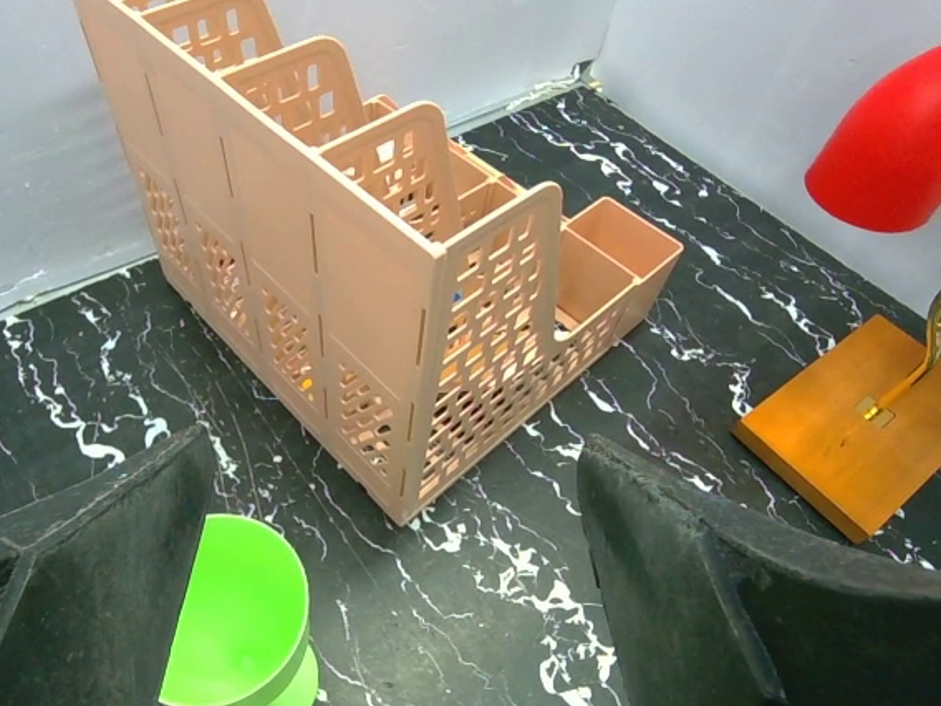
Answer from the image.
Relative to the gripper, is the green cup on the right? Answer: no
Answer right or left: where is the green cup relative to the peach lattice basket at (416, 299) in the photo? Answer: left
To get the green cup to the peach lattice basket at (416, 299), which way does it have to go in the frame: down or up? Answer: up
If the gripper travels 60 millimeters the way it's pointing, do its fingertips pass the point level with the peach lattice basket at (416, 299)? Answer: no
